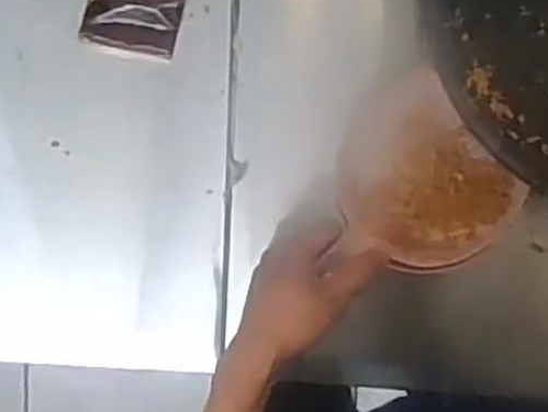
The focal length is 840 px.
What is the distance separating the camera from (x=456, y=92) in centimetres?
59.9

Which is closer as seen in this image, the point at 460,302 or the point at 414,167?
the point at 414,167

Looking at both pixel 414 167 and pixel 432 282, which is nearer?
pixel 414 167

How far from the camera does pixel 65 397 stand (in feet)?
5.419

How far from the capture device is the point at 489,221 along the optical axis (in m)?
0.649

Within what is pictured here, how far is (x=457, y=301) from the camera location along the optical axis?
4.294 ft

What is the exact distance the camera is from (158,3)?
67.8cm

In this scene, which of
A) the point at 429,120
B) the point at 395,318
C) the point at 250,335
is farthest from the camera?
the point at 395,318

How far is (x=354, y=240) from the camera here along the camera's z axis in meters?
0.632

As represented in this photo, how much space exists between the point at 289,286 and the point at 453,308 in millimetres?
761

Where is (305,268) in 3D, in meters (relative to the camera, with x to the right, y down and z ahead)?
(0.024, 0.046, 0.622)

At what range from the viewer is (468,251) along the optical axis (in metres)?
0.650

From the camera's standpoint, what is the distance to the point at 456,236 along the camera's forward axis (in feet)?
2.143

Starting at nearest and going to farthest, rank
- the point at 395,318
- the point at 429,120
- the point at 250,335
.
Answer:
the point at 250,335
the point at 429,120
the point at 395,318

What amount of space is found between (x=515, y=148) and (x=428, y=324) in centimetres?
74.5

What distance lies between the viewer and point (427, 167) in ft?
2.126

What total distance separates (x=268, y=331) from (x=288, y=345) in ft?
0.070

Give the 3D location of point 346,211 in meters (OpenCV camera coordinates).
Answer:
(0.056, 0.004, 0.645)

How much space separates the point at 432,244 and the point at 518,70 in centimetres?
14.8

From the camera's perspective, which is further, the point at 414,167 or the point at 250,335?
the point at 414,167

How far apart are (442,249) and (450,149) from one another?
0.078m

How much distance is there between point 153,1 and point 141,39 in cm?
3.3

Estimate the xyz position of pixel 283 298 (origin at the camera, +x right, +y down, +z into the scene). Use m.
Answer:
(0.007, 0.065, 0.599)
